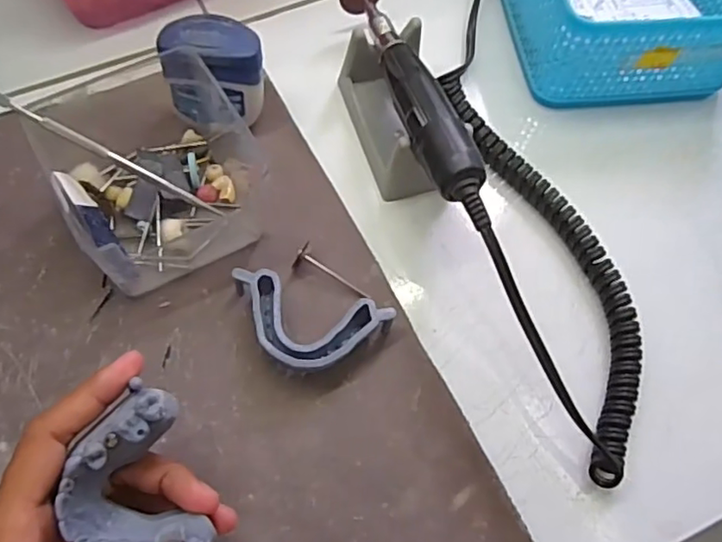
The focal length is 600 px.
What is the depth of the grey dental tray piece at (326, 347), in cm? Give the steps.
Opposite edges: (232, 271), (394, 318)
Actual size ≈ 8.7 cm
Size in pixels = sqrt((394 - 232)^2 + (318 - 271)^2) = 169 px
Depth = focal length * actual size / size in pixels = 600 * 8.7 / 169 = 30.9 cm
